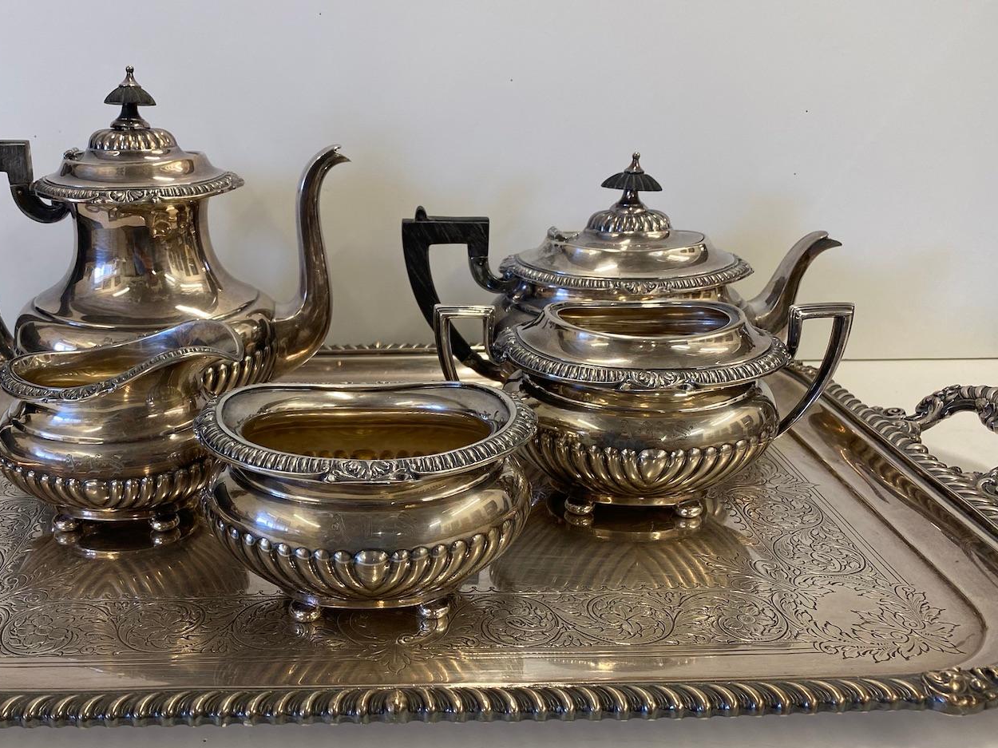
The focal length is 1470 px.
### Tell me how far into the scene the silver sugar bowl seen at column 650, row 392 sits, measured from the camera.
744mm

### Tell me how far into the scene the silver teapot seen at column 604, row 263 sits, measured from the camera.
862mm

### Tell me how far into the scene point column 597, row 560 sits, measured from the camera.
760mm

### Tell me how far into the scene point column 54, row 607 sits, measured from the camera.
719mm

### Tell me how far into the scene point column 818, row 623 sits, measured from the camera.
704mm

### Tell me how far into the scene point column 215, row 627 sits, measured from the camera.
701mm

